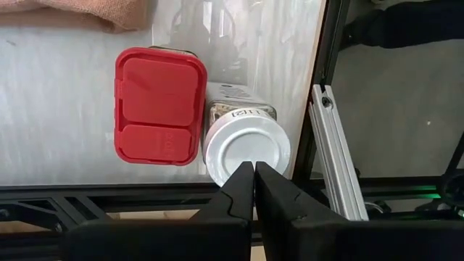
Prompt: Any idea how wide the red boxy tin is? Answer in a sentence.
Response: My estimate is 1.8 in.

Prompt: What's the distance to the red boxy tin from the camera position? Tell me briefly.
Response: Somewhere near 4.8 in.

